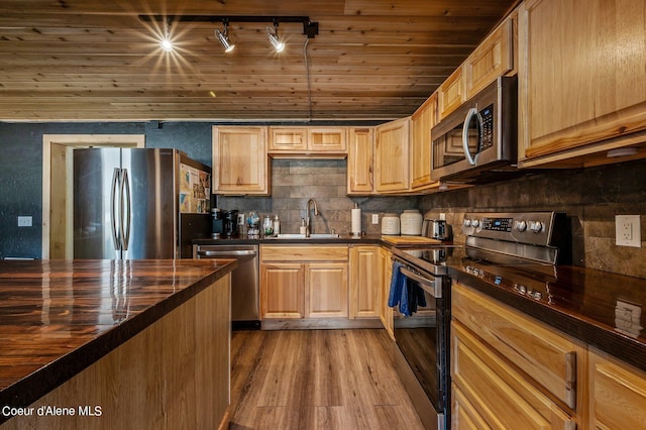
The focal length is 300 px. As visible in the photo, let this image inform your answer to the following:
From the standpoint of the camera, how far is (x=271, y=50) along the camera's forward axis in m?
2.22

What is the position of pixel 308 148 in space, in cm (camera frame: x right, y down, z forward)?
(-16, -72, 326)

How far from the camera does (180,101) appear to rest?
3.12 meters

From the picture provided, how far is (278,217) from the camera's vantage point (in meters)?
3.55

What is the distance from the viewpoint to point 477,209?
86.7 inches

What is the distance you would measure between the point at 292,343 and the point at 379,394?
97 cm

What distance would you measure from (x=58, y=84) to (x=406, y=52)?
308cm

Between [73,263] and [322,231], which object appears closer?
[73,263]

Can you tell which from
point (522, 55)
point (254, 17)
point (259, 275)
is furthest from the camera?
point (259, 275)

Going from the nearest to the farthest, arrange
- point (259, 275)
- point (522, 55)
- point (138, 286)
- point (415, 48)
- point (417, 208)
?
point (138, 286) → point (522, 55) → point (415, 48) → point (259, 275) → point (417, 208)

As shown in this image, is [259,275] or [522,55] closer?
[522,55]

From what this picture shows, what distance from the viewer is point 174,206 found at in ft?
8.84

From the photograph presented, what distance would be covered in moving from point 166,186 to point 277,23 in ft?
5.49

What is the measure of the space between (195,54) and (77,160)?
154 centimetres

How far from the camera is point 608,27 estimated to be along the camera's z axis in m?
0.88

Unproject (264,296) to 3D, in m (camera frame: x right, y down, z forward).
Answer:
(-0.57, 0.80, 2.94)

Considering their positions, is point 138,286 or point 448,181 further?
point 448,181

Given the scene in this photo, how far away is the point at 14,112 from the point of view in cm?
339

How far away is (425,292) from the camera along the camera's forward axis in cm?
159

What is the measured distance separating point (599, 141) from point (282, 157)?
2.93 metres

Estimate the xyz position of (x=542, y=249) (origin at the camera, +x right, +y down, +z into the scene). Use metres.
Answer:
(1.07, 0.17, 1.47)

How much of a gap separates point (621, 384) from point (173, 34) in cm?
265

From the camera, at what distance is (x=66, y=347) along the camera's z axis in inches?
21.0
